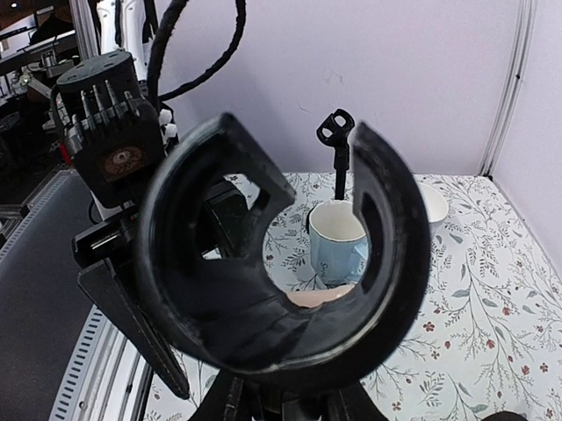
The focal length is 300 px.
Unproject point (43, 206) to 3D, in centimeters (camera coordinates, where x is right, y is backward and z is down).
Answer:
(-63.2, -62.0, -0.5)

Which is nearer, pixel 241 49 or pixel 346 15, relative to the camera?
pixel 346 15

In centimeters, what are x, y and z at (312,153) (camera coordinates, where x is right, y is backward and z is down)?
(7.4, -72.9, -13.7)

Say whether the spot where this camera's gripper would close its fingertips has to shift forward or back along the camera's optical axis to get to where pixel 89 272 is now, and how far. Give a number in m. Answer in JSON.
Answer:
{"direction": "forward", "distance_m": 0.030}

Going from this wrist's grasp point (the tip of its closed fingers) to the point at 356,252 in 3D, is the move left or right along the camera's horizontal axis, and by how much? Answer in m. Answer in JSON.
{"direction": "right", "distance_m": 0.093}

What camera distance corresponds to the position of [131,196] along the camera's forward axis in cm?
11.9

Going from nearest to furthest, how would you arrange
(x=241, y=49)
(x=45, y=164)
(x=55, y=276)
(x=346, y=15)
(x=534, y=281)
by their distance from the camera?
1. (x=534, y=281)
2. (x=55, y=276)
3. (x=346, y=15)
4. (x=241, y=49)
5. (x=45, y=164)

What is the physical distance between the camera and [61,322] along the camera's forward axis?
37.4cm

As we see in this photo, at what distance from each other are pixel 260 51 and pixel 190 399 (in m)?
0.635

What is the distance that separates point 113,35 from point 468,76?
0.707m

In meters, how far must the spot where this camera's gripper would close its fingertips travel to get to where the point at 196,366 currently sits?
0.313

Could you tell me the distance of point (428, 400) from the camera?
0.289m

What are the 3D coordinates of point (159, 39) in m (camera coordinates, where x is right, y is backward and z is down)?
(-0.052, -0.106, -0.072)

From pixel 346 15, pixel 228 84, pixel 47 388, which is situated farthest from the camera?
pixel 228 84

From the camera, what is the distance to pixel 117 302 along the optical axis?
4.74 inches

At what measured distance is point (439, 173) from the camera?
2.430ft

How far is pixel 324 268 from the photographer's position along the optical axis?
40.8 centimetres

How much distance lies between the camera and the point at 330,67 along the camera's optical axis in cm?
59.3

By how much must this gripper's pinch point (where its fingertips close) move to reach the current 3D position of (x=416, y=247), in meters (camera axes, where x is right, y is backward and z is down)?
(0.018, 0.053, -0.047)

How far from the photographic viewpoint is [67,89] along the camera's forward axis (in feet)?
0.477

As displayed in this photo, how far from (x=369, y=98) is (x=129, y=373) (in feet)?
2.265

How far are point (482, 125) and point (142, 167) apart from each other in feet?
2.638

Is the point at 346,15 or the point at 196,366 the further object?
the point at 346,15

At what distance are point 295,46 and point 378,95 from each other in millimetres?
216

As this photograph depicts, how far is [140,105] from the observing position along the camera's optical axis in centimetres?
8.8

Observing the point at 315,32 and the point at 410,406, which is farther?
the point at 315,32

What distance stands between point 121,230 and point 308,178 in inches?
21.41
